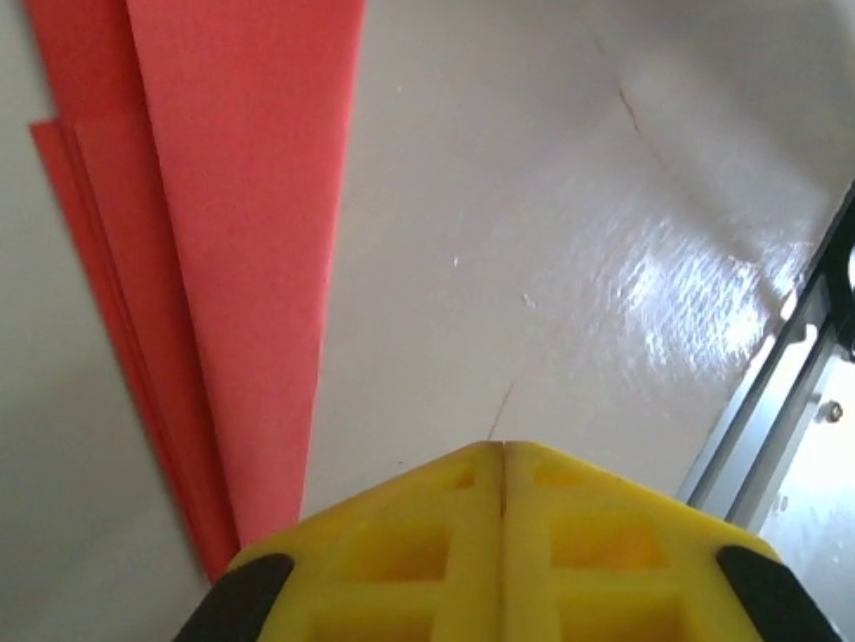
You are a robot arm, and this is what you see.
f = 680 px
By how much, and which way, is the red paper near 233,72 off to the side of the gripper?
left 1.6 in

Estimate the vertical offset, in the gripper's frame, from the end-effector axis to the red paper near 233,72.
up 1.9 in

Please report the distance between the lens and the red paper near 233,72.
around 4.1 in

